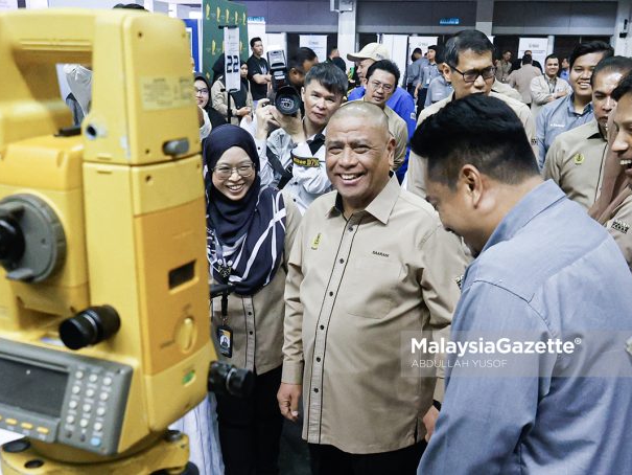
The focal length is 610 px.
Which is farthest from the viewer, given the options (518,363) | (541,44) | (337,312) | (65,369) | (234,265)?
(541,44)

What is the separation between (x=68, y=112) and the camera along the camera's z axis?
1.06 meters

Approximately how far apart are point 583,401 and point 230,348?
1.31 m

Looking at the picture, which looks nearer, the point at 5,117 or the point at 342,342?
the point at 5,117

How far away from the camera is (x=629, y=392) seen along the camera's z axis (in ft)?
3.82

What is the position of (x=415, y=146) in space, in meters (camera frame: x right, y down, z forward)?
(0.22, -0.20, 1.34)

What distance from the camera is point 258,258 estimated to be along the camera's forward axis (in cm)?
215

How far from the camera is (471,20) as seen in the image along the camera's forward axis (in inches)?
606

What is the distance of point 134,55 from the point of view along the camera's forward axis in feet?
2.75

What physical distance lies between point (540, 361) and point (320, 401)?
951mm

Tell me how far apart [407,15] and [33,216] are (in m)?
16.2

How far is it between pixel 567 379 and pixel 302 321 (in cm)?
104

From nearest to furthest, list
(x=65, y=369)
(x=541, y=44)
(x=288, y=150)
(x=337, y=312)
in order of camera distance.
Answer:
1. (x=65, y=369)
2. (x=337, y=312)
3. (x=288, y=150)
4. (x=541, y=44)

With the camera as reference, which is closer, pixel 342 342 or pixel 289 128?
pixel 342 342

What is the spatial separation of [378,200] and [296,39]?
15669 mm

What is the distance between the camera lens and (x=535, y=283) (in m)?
1.08

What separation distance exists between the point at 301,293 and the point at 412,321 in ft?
1.20

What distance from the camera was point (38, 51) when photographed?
0.95m

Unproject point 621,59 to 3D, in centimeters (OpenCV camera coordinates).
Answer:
(151, -88, 308)

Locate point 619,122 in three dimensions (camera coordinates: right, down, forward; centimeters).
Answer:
(88, -33, 179)

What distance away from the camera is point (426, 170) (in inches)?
53.2

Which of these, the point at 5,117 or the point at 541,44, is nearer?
the point at 5,117

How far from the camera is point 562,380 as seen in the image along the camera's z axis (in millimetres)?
1118
